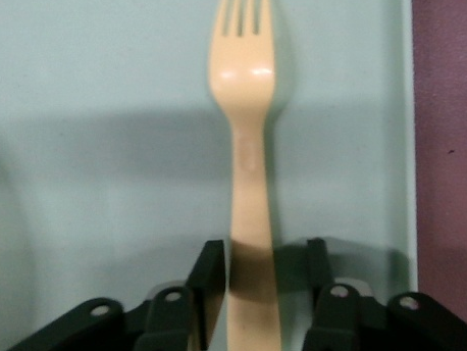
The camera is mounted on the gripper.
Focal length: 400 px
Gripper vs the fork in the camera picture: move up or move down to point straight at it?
up
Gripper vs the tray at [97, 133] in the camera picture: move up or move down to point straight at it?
up
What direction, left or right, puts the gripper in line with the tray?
left
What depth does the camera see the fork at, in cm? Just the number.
14.6
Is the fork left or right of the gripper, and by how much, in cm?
left: 0.8
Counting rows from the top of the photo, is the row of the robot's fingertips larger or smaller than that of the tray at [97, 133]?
larger
